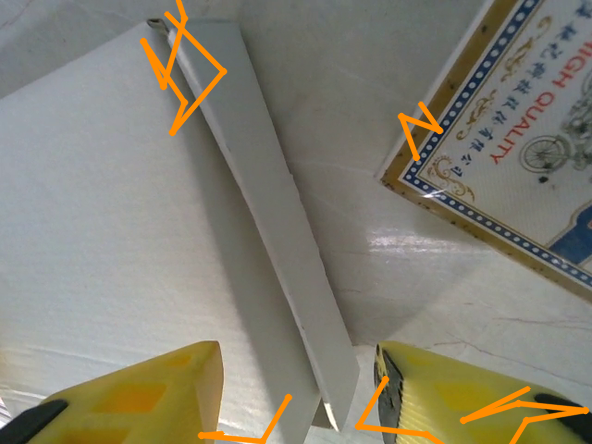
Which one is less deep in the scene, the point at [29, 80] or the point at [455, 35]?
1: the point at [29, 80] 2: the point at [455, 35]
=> 2
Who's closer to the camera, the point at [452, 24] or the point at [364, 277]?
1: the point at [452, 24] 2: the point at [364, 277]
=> 1
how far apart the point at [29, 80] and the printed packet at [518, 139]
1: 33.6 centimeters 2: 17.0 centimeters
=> 2
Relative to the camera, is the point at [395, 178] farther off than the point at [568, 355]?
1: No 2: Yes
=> 1
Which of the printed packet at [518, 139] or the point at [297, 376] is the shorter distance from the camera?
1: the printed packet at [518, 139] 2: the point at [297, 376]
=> 1
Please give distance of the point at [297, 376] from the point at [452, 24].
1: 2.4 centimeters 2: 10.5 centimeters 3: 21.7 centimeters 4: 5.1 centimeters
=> 2
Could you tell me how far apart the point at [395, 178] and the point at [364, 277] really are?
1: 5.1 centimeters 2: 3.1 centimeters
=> 1
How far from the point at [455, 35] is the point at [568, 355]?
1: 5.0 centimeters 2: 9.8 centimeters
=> 2
